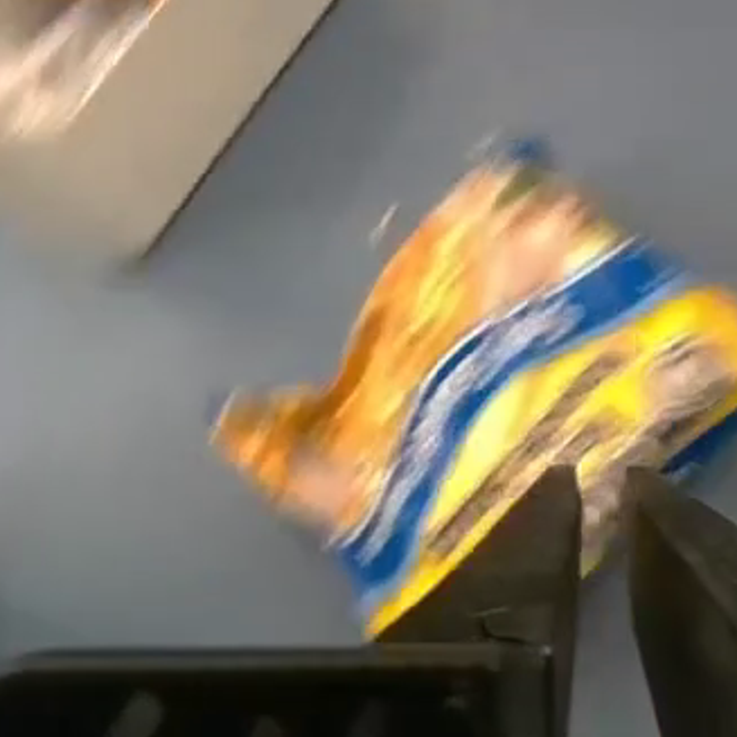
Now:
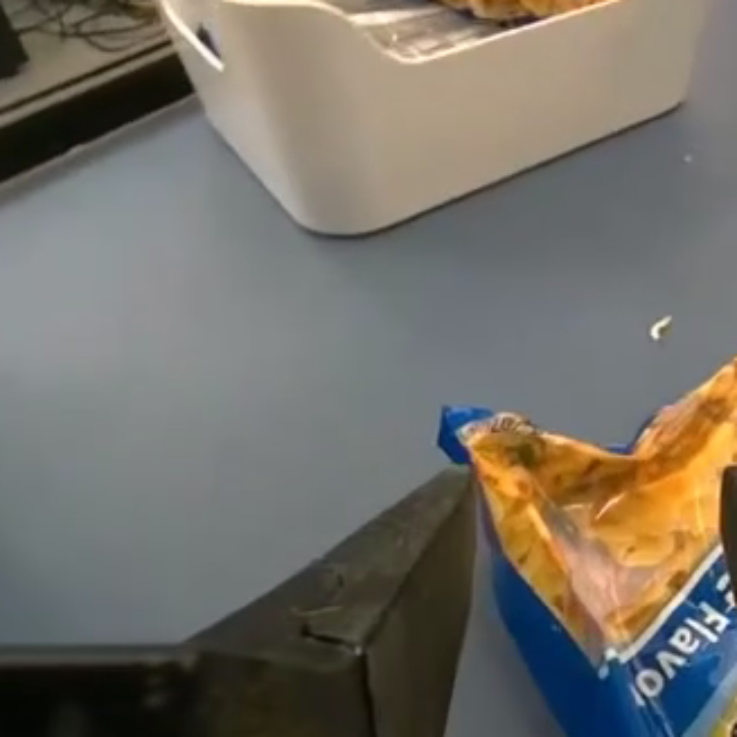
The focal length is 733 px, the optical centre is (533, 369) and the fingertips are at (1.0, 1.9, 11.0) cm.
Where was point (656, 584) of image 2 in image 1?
[371, 470]
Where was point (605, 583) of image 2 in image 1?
[335, 488]
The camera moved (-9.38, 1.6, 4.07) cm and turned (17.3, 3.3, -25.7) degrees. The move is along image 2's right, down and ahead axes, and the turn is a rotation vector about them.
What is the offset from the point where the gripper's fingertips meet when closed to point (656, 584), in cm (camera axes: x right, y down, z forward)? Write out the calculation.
Match in image 1: (371, 470)
Lens distortion: small
With the camera's turn undone = (371, 470) rotated by (-17.3, -3.3, 25.7) degrees = (231, 607)
Disparity in x = 231 − 656 = -425 px
Pixels from centre = 231 − 533 = -302 px
Depth = (focal length × move right − pixels from centre × move ahead) / disparity = (733 × (-9.38) − (-302) × 4.07) / (-425) = (-6875.54 − (-1229.14)) / (-425) = -5646.4 / (-425) = 13.3 cm
Right of the camera = (x − centre x) × depth / focal length = (656 − 533) × 13.3 / 733 = 2.2 cm
Down from the camera = (y − centre y) × depth / focal length = (584 − 369) × 13.3 / 733 = 3.9 cm
From the fingertips = (right, down, depth) − fingertips = (2.2, 3.9, 13.3) − (1.0, 1.9, 11.0) = (1.2, 2.0, 2.3) cm
Between the fingers? no
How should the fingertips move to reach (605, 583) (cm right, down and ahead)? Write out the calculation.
Match in image 1: (335, 488)
Lens distortion: small
With the camera's turn undone = (335, 488) rotated by (-17.3, -3.3, 25.7) degrees = (184, 608)
Disparity in x = 184 − 605 = -421 px
Pixels from centre = 184 − 533 = -349 px
Depth = (focal length × move right − pixels from centre × move ahead) / disparity = (733 × (-9.38) − (-349) × 4.07) / (-421) = (-6875.54 − (-1420.43)) / (-421) = -5455.11 / (-421) = 13.0 cm
Right of the camera = (x − centre x) × depth / focal length = (605 − 533) × 13.0 / 733 = 1.3 cm
Down from the camera = (y − centre y) × depth / focal length = (583 − 369) × 13.0 / 733 = 3.8 cm
From the fingertips = (right, down, depth) − fingertips = (1.3, 3.8, 13.0) − (1.0, 1.9, 11.0) = (0.3, 1.9, 2.0) cm
Between the fingers? no
